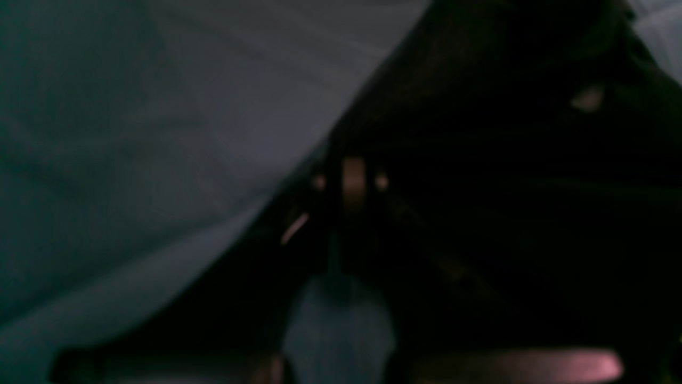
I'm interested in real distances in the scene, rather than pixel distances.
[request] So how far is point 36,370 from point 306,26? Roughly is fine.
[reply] 6 inches.
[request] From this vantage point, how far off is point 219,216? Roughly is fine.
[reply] 5 inches.
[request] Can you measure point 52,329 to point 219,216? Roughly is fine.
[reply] 3 inches.
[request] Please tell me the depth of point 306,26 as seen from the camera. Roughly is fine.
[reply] 5 inches.
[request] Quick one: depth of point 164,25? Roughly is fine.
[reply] 4 inches.
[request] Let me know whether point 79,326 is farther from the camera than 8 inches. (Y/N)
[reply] N.
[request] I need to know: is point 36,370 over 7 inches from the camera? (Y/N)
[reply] N.
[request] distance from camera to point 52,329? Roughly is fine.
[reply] 4 inches.
